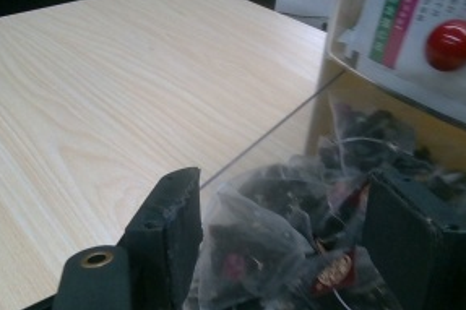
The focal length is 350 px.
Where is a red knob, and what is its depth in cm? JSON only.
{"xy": [452, 44], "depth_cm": 11.9}
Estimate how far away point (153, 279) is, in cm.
7.1
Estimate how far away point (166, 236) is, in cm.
7.1
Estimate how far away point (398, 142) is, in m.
0.186
